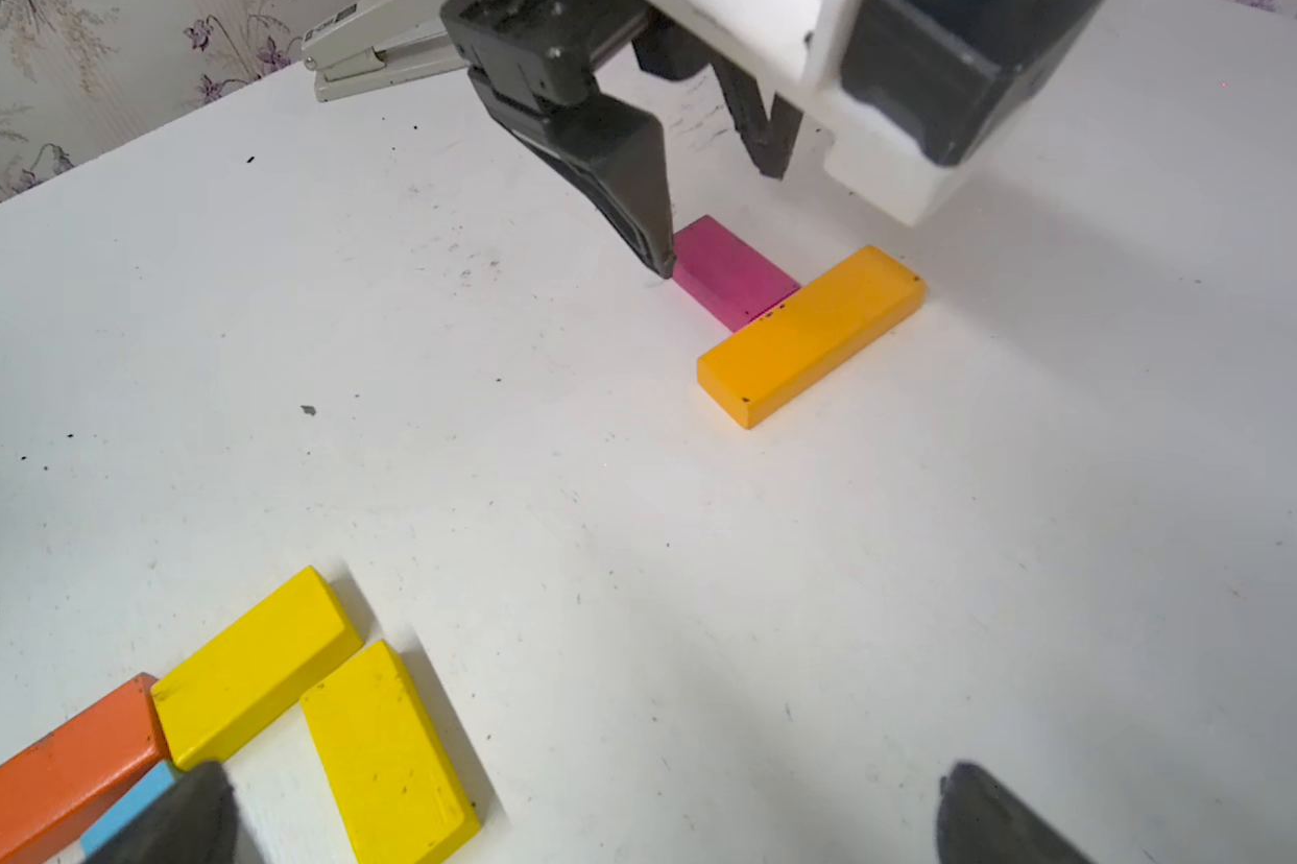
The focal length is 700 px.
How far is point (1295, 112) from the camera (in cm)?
31.6
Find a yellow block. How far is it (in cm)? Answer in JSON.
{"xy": [408, 811], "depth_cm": 19.4}
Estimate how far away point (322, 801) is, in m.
0.21
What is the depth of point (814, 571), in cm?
22.8
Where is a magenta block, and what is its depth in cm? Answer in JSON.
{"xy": [727, 277], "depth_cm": 29.7}
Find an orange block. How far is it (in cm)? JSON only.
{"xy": [46, 793], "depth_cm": 21.5}
